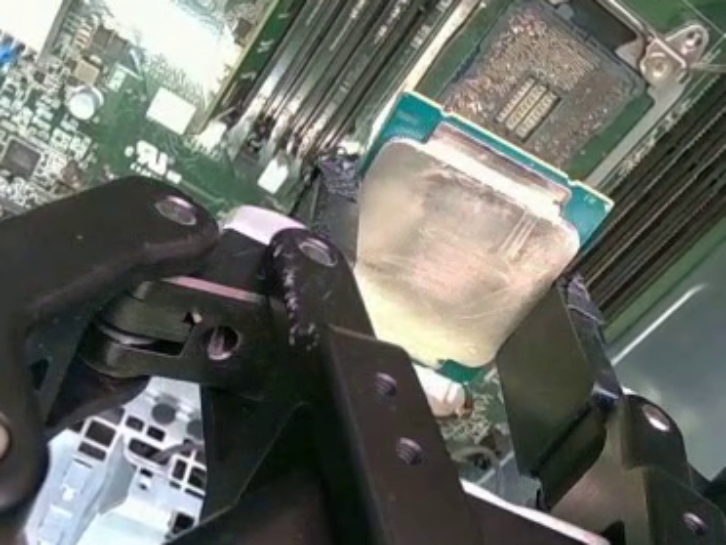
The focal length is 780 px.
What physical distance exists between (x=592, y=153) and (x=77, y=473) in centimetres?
22.7

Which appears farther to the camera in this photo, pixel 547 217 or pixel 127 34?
pixel 127 34

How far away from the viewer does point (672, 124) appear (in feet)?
0.832

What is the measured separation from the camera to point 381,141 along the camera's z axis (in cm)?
13.7

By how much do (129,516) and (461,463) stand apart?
14.9 centimetres

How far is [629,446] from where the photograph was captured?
0.353 feet

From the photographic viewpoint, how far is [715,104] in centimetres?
24.6

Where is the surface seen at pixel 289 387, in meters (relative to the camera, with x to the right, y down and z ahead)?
(-0.009, 0.014, 0.094)

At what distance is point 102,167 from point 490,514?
0.224m

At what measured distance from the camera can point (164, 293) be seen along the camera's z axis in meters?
0.099

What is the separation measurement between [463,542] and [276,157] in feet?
0.648

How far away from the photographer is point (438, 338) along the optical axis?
0.517ft

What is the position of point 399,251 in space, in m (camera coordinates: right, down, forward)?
(0.007, -0.004, 0.147)

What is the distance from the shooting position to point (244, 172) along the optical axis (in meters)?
0.252

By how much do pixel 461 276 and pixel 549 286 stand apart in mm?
17

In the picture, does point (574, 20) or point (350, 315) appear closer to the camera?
point (350, 315)

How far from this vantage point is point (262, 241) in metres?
0.119

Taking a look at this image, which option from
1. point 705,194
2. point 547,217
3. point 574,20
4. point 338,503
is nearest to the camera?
point 338,503

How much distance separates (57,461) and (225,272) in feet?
0.746

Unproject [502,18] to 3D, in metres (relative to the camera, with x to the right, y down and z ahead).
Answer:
(0.042, -0.077, 0.236)

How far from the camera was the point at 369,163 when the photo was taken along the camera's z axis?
13.9 centimetres

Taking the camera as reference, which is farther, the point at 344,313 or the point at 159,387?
the point at 159,387

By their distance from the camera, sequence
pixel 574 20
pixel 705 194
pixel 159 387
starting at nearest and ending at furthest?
pixel 574 20 → pixel 705 194 → pixel 159 387
